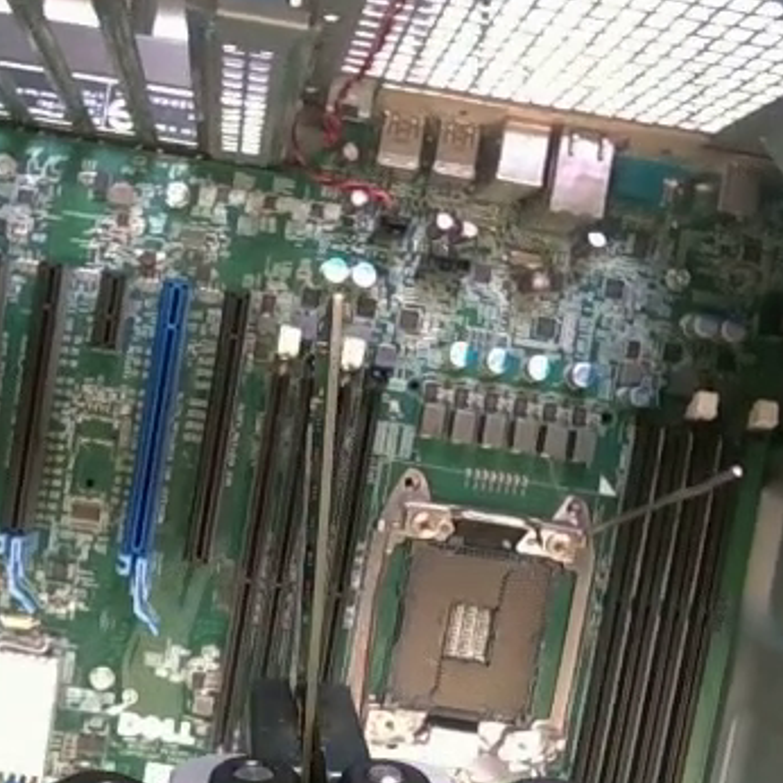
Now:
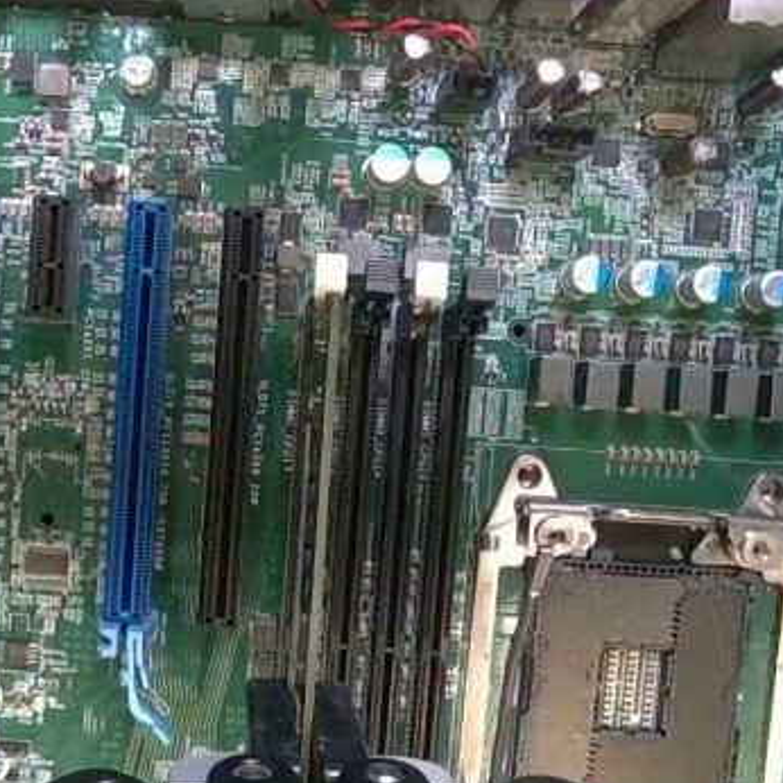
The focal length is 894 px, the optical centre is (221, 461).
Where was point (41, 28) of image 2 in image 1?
[116, 157]
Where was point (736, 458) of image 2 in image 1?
[552, 484]
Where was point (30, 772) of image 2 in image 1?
[61, 652]
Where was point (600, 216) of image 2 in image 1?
[475, 315]
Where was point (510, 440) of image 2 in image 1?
[402, 458]
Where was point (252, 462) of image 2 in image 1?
[229, 457]
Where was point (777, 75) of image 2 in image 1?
[591, 237]
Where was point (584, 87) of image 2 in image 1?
[466, 233]
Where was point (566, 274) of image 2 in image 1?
[447, 352]
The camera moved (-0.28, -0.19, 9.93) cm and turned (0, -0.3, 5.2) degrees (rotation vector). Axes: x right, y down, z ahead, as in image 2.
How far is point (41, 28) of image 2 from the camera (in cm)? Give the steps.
Match in image 1: (116, 157)
Lens distortion: small
With the camera's turn undone = (116, 157) rotated by (0, 0.3, -5.2) degrees = (94, 168)
Disparity in y = 168 - 28 = 140 px
Pixels from centre = 168 - 461 = -293 px
Depth = (focal length * move down - pixels from centre * move ahead) / disparity = (894 * (-0.19) - (-293) * 9.93) / 140 = (-169.86 - (-2909.49)) / 140 = 2739.63 / 140 = 19.6 cm
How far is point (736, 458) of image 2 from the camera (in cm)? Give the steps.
Match in image 1: (552, 484)
Lens distortion: small
With the camera's turn undone = (552, 484) rotated by (0, 0.3, -5.2) degrees = (558, 454)
Disparity in x = 558 - 736 = -178 px
Pixels from centre = 558 - 221 = 337 px
Depth = (focal length * move right - pixels from centre * move ahead) / disparity = (894 * (-0.28) - 337 * 9.93) / (-178) = (-250.32 - 3346.41) / (-178) = -3596.73 / (-178) = 20.2 cm
